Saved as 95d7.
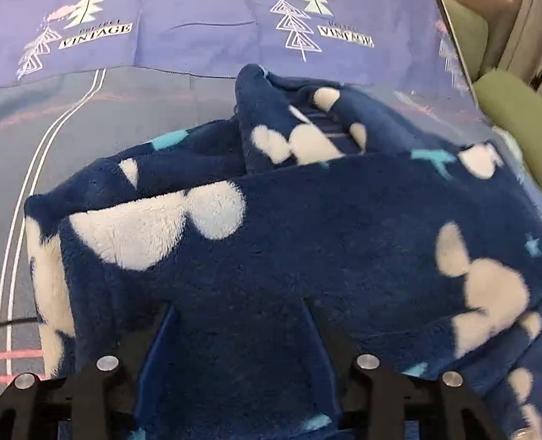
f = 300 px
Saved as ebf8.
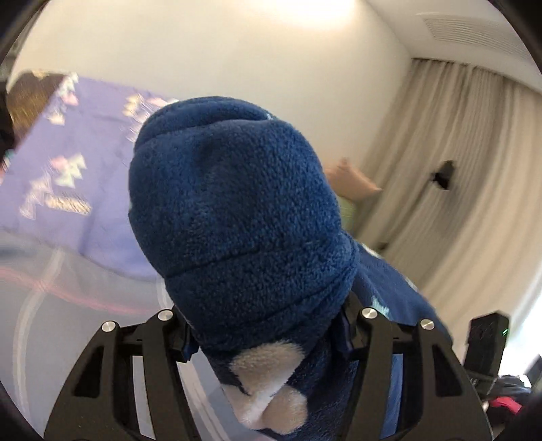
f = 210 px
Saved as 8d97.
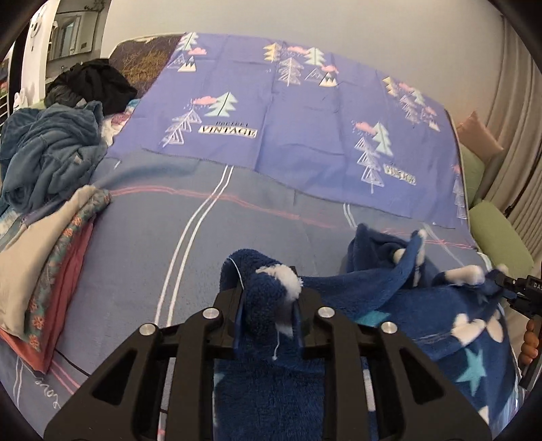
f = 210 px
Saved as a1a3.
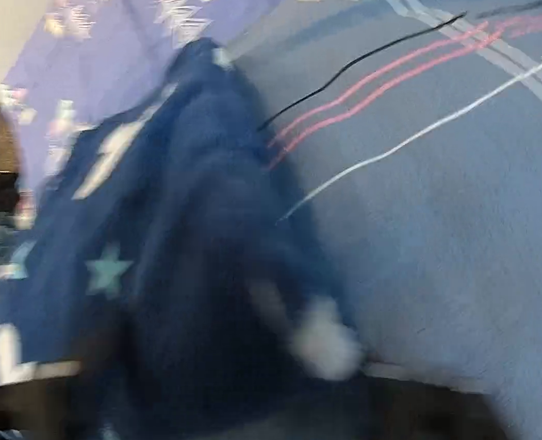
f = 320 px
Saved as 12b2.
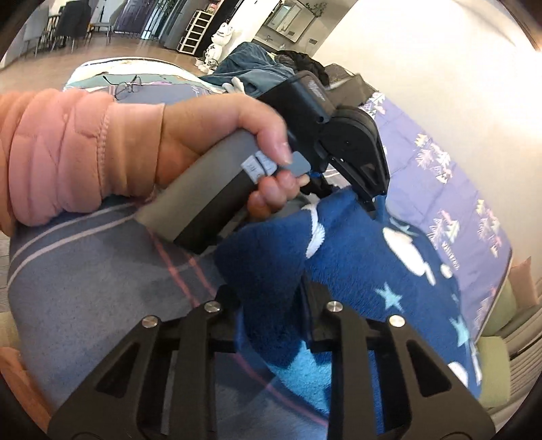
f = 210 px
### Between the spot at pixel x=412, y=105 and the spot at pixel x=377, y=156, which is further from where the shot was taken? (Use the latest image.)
the spot at pixel x=412, y=105

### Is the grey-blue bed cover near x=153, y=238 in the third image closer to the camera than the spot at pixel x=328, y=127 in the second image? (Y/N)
Y

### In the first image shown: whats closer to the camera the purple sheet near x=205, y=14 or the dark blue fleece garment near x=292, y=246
the dark blue fleece garment

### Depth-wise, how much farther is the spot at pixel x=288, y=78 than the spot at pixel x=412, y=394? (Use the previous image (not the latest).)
about 14.2 centimetres

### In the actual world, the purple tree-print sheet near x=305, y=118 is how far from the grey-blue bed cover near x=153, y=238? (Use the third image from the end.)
about 57.0 centimetres

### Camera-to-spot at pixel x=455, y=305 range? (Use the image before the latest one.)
about 8.7 centimetres

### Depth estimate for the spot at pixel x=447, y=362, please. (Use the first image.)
about 10.4 centimetres

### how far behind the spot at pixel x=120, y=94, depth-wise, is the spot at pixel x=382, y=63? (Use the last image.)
about 76.7 centimetres

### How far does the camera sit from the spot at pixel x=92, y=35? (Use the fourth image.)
about 71.9 centimetres

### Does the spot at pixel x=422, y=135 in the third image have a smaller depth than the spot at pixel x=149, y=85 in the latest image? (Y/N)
N

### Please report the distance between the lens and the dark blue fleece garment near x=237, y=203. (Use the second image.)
about 6.1 centimetres

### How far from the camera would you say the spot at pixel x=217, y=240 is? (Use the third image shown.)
about 24.7 centimetres

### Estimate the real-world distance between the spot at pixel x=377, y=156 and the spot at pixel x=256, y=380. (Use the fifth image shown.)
about 15.6 centimetres

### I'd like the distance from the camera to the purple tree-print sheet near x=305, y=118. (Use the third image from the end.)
about 60.5 centimetres

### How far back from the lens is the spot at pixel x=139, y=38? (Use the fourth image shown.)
about 61.5 centimetres

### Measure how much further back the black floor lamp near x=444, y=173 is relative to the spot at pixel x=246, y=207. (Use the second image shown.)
about 70.9 centimetres

